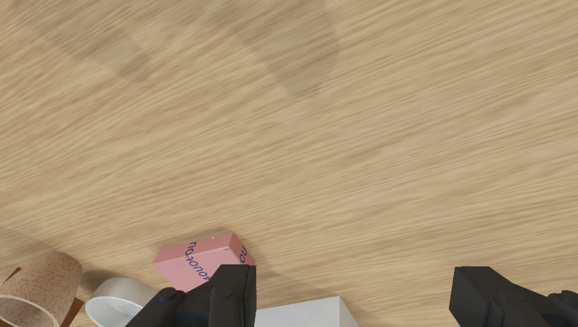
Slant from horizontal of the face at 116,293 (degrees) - 89°
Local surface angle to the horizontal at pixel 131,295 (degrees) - 87°
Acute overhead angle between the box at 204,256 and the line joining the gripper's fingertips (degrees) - 25°
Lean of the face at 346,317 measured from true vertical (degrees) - 0°
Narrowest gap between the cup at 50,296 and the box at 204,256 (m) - 0.07 m
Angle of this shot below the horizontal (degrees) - 53°
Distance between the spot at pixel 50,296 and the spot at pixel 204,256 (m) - 0.12 m
